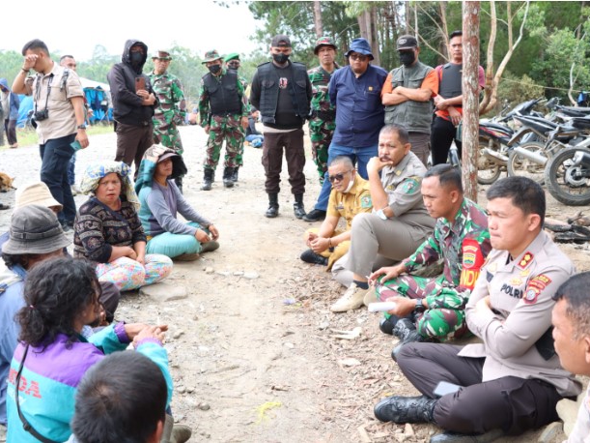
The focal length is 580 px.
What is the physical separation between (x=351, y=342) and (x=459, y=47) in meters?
4.10

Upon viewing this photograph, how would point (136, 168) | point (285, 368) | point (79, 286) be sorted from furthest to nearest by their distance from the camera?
point (136, 168) > point (285, 368) > point (79, 286)

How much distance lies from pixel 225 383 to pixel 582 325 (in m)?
2.38

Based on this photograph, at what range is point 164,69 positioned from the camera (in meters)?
8.70

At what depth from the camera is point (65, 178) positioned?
21.1 ft

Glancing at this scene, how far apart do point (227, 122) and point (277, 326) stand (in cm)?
504

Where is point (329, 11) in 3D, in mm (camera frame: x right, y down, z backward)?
(1366, -8270, -23002)

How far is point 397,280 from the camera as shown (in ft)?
13.5

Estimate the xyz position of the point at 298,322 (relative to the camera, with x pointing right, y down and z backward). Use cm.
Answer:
(3, 79, -458)

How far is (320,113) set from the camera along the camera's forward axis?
7.30 m

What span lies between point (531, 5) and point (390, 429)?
16.4 metres

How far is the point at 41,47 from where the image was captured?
5.94 meters

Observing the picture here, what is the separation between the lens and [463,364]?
3034 mm

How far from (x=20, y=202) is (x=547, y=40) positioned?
59.9ft

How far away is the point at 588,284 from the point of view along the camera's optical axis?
6.13 feet

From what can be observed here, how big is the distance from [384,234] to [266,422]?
1.87 metres

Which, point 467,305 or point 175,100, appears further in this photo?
point 175,100

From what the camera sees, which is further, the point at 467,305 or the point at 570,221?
the point at 570,221

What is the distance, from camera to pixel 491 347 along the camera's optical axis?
9.03 feet

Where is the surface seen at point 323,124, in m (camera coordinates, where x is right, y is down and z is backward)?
(0.36, -1.22, -7.34)

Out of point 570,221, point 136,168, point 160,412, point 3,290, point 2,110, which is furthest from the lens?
point 2,110

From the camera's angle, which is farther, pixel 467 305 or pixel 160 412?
pixel 467 305

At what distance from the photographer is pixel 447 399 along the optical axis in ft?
9.11
